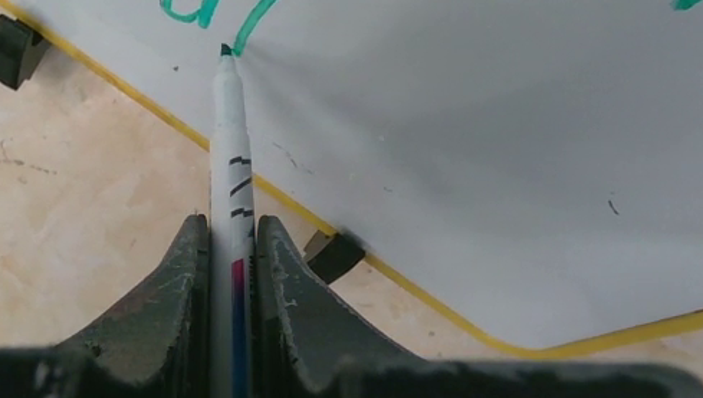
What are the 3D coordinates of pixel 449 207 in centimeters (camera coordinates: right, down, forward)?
(2.8, 0.2, 19.4)

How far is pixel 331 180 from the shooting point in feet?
0.69

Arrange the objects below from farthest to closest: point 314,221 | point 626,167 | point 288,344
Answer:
point 314,221, point 626,167, point 288,344

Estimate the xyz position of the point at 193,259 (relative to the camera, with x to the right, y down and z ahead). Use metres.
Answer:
(-0.028, 0.010, 0.106)

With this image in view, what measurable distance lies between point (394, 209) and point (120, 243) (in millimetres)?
127

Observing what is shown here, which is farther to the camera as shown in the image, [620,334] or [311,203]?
[311,203]

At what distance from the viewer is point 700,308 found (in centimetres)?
18.0

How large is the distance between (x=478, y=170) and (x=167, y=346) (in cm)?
12.0

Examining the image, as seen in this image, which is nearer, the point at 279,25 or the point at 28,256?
the point at 279,25

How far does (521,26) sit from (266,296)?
8.0cm

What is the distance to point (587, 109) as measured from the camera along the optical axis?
0.473 ft

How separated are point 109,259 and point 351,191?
4.75 inches

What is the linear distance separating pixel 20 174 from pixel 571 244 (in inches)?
8.49

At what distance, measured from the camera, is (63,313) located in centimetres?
26.7

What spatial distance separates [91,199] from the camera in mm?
256

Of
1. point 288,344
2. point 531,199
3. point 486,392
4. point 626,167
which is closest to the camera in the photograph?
point 486,392

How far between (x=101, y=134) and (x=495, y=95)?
171 millimetres

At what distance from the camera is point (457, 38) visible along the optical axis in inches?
5.63

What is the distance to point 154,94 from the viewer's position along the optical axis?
0.705ft

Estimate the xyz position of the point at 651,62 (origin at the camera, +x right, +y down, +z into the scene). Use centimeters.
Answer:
(5.8, -2.7, 12.9)

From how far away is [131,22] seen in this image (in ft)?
0.62

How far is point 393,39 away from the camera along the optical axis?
0.495 ft

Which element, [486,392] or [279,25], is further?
[279,25]
